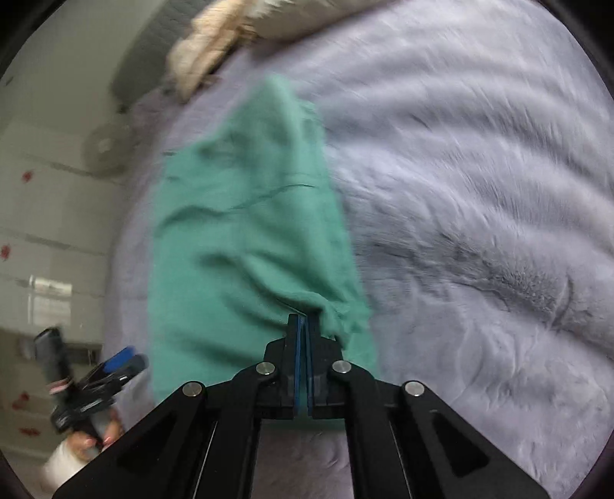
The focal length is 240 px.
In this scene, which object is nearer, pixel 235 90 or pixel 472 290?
pixel 472 290

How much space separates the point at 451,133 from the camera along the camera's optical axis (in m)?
0.121

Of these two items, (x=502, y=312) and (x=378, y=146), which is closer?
(x=502, y=312)

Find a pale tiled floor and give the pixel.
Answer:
(45,215)

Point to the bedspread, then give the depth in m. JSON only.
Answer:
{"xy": [479, 191], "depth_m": 0.107}

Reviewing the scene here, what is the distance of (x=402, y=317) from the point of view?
0.125 metres

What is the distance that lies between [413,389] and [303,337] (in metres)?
0.055

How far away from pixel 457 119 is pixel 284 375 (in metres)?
0.186

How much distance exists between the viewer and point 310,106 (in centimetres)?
20.0

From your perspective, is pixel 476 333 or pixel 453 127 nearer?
pixel 476 333

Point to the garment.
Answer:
[238, 245]

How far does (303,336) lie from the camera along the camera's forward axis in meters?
0.105

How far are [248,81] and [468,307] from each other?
0.449 meters

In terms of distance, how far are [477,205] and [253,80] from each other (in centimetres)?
39.2

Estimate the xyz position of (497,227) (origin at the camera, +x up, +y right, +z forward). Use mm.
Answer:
(19, 108, 97)

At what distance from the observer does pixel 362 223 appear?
14.8 cm

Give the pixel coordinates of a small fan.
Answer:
(106, 148)

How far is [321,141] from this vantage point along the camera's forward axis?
0.179 m

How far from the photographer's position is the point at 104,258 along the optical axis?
151.6 cm

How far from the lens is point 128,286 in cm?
50.9

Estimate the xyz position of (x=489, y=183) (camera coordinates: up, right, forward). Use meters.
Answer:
(0.047, 0.111, 0.103)
